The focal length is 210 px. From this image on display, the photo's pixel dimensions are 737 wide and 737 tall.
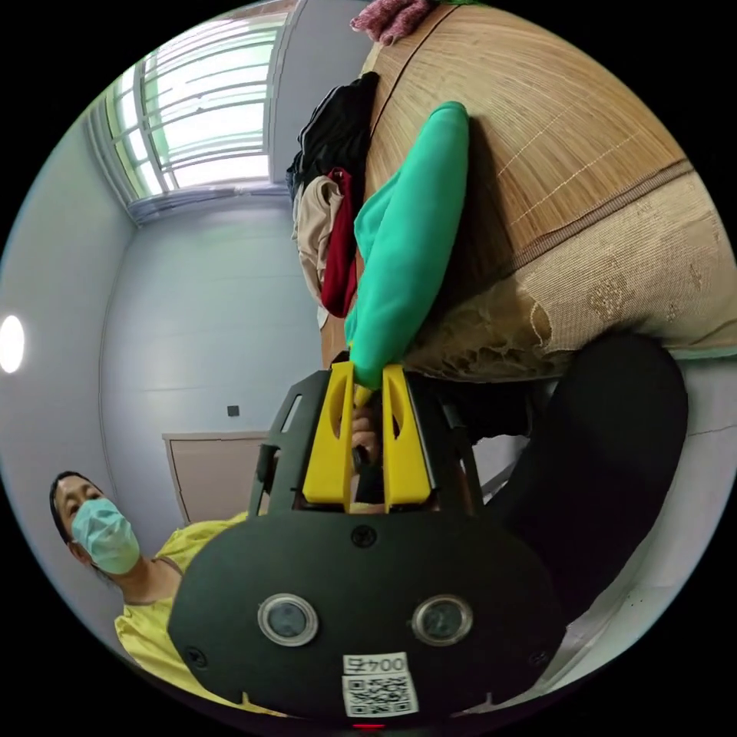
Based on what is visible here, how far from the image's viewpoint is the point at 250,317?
2161mm

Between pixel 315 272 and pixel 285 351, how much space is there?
53.38 inches

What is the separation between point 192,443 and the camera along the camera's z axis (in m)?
1.800

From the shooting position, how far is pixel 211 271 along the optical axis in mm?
2050

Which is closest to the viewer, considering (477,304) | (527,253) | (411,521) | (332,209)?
(411,521)

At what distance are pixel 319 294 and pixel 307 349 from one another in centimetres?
120.3

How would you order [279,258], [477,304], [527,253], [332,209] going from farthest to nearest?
[279,258] → [332,209] → [477,304] → [527,253]

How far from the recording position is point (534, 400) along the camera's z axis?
67.4 centimetres

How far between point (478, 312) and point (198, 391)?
2.637m

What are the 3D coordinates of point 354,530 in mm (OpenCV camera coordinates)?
(-4, 41, 46)

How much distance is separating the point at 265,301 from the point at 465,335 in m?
2.488

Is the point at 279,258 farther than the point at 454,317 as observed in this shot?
Yes

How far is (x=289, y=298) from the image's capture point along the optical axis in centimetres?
232.4

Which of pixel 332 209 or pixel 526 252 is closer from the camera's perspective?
pixel 526 252

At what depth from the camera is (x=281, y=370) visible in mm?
2212

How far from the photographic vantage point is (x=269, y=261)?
2.294 m

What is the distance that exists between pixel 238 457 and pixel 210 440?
1.201 feet

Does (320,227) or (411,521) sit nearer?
(411,521)

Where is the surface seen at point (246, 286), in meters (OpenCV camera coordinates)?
(-1.460, -1.005, 2.178)

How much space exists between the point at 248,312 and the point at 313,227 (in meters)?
1.773

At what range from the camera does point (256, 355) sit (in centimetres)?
214.4

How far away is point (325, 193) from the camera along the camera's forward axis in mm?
661

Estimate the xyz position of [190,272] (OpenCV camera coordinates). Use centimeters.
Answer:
(-227.9, -125.7, 195.5)
